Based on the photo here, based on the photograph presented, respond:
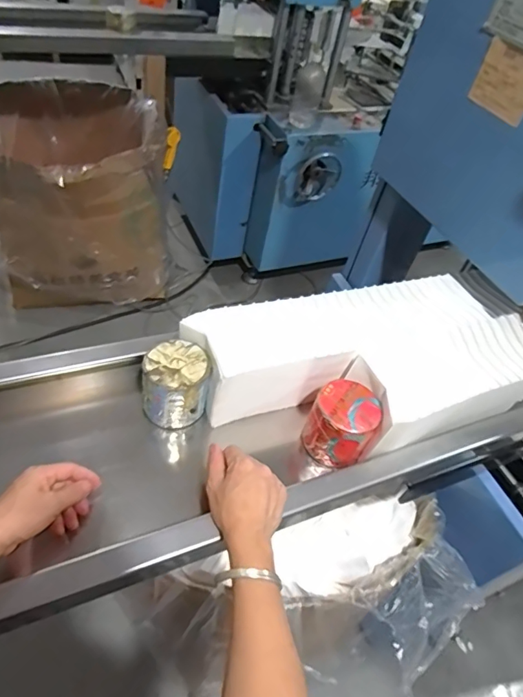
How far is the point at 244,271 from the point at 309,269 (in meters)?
0.33

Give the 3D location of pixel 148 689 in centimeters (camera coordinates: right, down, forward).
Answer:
(-26.6, 80.0, 112.8)

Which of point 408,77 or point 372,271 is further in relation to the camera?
point 372,271

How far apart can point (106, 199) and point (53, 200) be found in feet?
0.52

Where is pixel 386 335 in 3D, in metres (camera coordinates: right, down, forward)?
(0.181, -0.020, 0.691)

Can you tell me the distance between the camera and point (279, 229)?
1899 millimetres

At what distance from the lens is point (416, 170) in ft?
2.84

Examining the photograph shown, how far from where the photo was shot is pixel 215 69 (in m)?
1.65

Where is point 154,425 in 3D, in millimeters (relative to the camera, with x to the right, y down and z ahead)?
(-149, 106, 655)

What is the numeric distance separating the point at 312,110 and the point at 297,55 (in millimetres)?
205

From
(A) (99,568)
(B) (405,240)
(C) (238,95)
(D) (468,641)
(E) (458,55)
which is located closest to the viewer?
(A) (99,568)

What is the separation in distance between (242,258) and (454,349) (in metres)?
1.57

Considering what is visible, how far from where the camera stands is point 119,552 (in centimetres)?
49.4

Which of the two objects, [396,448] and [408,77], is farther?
[408,77]

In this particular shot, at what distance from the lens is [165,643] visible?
805mm

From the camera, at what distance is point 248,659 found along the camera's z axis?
1.257 ft

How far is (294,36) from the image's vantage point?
155.9 cm

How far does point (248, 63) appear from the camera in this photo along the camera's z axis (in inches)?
65.62

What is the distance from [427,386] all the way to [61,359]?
49.9 centimetres

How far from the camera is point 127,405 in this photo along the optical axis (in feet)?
2.35

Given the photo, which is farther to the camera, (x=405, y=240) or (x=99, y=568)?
(x=405, y=240)

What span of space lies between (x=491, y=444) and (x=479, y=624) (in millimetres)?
939

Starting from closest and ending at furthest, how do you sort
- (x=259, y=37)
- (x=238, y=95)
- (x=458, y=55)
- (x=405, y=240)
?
(x=458, y=55) < (x=405, y=240) < (x=259, y=37) < (x=238, y=95)
